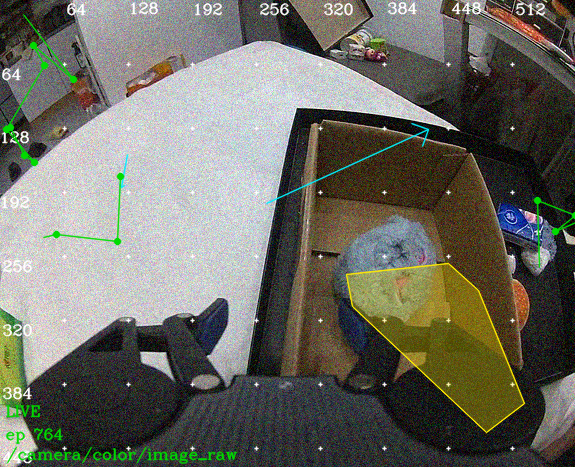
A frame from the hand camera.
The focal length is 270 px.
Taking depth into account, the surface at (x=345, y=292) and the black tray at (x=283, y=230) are 0.107 meters apart.
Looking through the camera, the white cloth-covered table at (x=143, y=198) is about 0.307 meters away.
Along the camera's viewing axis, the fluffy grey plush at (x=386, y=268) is 0.173 meters out.
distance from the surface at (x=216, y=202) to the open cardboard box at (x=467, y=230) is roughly 0.262 meters
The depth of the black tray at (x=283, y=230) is 0.266 meters.
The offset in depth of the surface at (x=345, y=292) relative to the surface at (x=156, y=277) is -0.068 meters.
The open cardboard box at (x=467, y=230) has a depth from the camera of 0.198 meters.
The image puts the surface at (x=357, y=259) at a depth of 0.177 meters.
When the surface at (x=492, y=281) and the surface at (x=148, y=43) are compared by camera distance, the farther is the surface at (x=148, y=43).
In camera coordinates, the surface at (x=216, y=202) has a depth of 0.296 meters.
